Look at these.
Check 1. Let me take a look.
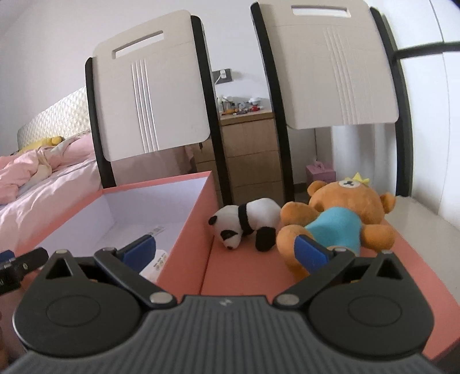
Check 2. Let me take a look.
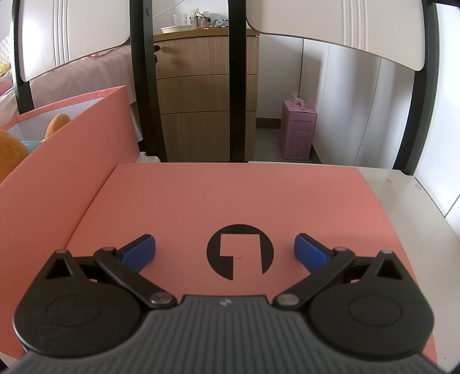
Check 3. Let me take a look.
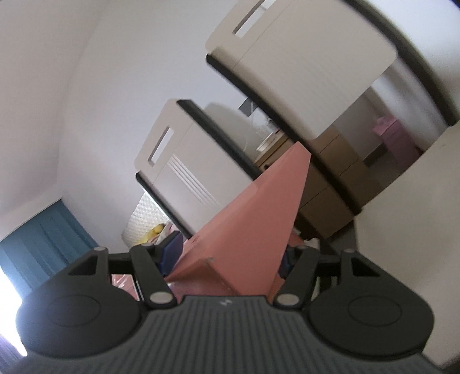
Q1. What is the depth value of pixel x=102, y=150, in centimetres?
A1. About 194.8 cm

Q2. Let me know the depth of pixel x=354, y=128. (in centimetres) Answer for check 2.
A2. About 54.7 cm

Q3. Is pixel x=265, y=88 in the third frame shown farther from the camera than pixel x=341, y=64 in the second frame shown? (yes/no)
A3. No

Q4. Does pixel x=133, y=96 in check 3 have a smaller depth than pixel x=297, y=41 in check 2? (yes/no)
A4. No

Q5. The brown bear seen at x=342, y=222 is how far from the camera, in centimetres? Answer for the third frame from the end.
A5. About 21.8 cm

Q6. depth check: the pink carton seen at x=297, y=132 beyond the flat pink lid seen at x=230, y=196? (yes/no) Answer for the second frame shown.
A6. Yes

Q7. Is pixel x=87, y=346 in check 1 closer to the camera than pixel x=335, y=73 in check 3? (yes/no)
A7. Yes

